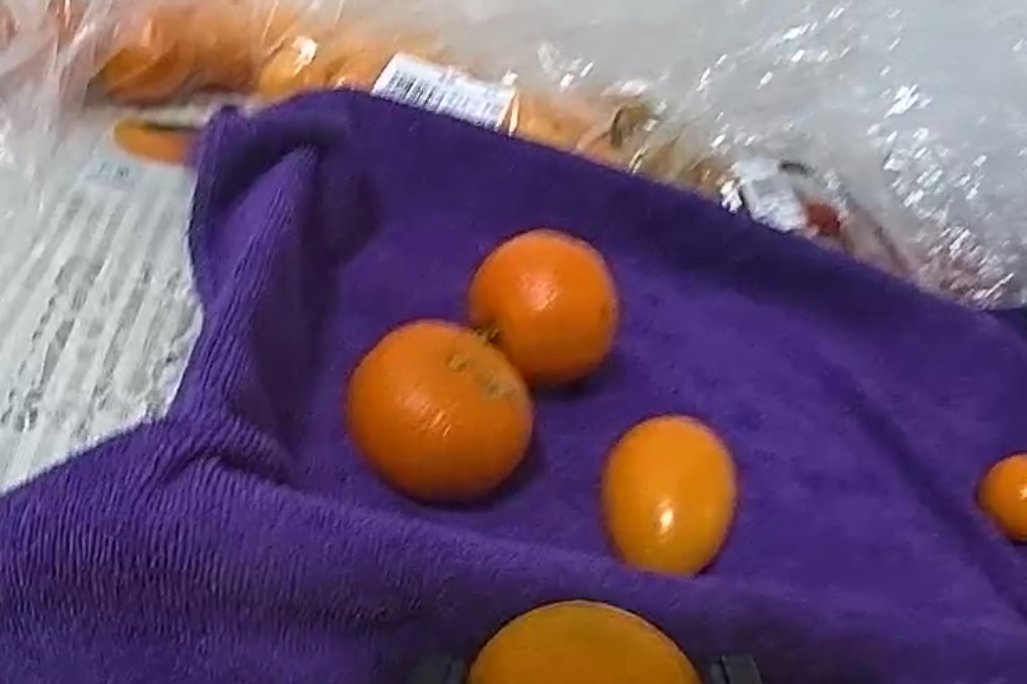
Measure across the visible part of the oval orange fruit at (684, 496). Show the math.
Real size ≈ 3.2 cm
Opposite edges: (600, 496), (737, 496)
Size in the image = 737 - 600 = 137 px
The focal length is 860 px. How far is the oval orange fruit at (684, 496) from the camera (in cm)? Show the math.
Distance from the camera = focal length · real size / size in the image = 860 · 3.2 / 137 = 20.1 cm
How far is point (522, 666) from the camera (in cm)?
10.9
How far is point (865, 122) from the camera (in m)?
0.405
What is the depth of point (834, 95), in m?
0.397
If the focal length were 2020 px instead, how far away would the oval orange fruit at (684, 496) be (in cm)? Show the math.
Distance from the camera = focal length · real size / size in the image = 2020 · 3.2 / 137 = 47.2 cm
